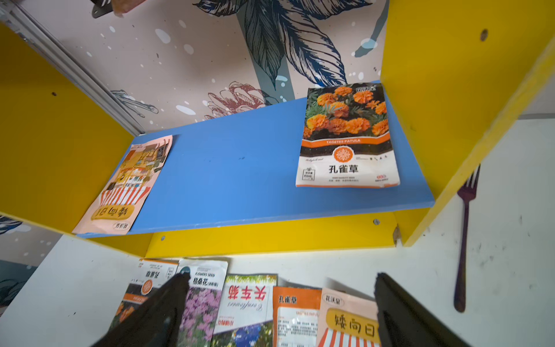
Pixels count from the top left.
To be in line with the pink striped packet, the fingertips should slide 255 millimetres to the left.
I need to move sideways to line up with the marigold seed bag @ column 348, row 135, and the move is 89 millimetres to the right.
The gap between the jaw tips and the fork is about 330 millimetres.
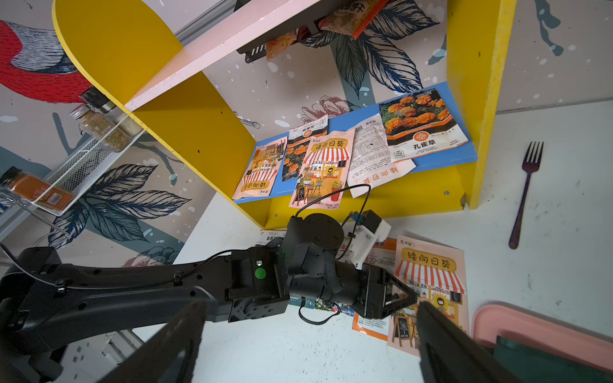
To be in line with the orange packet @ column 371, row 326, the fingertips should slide 110 millimetres to the right.
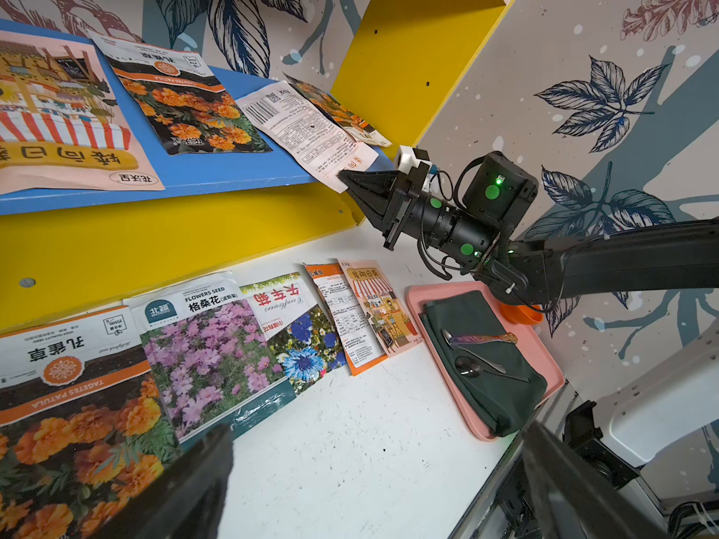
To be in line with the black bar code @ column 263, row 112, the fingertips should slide 150 millimetres to the left.
